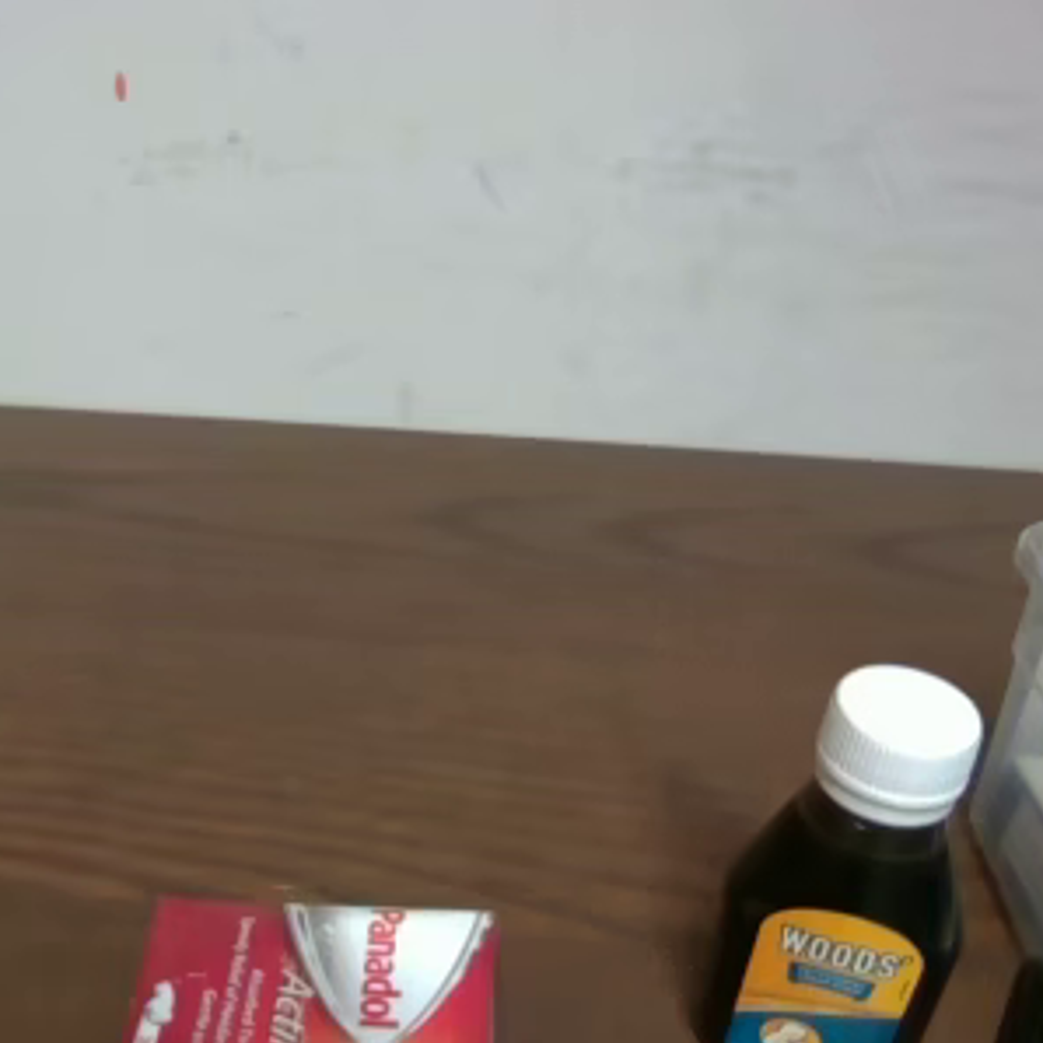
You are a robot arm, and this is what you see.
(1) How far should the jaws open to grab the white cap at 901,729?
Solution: 3.0 cm
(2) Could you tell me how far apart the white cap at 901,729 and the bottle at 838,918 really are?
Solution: 4.7 cm
